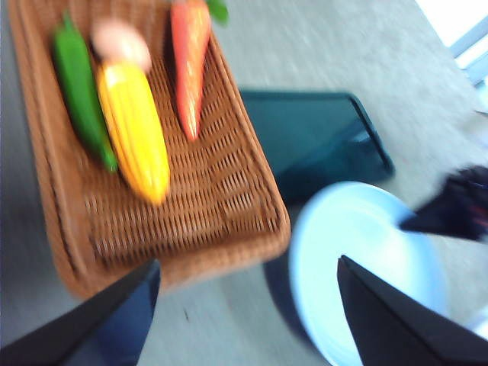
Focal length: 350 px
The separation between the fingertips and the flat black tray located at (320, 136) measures 16.3 in.
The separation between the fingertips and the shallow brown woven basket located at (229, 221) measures 9.2 in.
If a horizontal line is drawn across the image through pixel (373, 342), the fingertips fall above it.
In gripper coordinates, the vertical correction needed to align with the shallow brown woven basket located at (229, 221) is 3.6 in down.
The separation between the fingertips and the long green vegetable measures 10.7 in.
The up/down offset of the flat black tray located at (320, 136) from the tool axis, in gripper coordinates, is 1.7 in down.
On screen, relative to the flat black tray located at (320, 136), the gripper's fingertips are lower.
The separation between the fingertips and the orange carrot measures 11.9 in.
